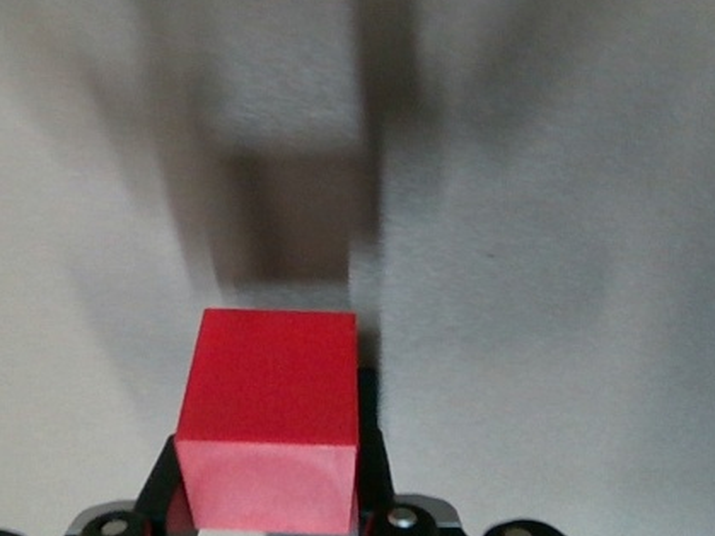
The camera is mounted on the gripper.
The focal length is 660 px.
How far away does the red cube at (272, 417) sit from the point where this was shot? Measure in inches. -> 5.2 inches.
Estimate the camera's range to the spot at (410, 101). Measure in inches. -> 5.7 inches.
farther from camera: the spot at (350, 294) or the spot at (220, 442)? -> The spot at (350, 294).
